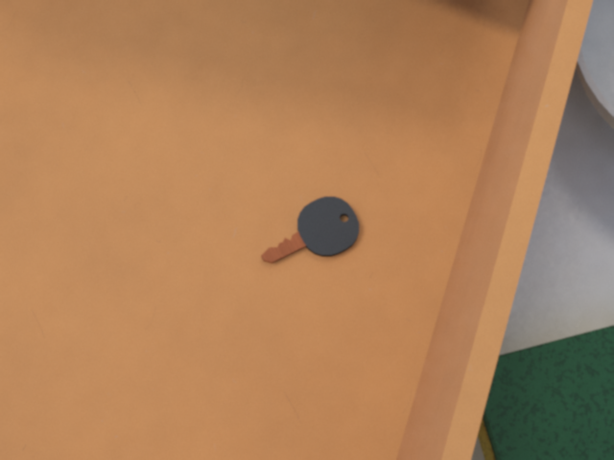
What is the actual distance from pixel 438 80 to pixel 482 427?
166 millimetres

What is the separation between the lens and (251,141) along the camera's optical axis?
45.1 centimetres

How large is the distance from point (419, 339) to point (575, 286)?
75mm

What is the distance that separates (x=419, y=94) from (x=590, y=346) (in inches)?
5.64

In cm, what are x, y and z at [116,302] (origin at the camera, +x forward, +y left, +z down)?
(42.7, 8.4, 3.2)

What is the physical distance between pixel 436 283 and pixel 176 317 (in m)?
0.117

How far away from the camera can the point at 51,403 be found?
413 mm

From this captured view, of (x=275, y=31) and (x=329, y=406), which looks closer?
(x=329, y=406)

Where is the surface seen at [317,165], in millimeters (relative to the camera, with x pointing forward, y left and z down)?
(447, -5, -30)

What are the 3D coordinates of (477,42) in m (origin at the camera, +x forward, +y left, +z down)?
(0.467, -0.083, -0.091)

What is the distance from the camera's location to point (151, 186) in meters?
0.444

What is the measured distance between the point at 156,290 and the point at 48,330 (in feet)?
0.164

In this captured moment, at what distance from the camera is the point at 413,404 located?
1.319 feet

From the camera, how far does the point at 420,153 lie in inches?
17.69

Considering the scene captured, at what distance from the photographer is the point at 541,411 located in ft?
1.275

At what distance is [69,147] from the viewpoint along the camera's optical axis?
1.476ft

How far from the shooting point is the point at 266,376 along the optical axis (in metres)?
0.417

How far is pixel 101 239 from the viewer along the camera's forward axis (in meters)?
0.436

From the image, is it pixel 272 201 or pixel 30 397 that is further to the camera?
pixel 272 201

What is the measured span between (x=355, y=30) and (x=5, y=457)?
25.3 cm
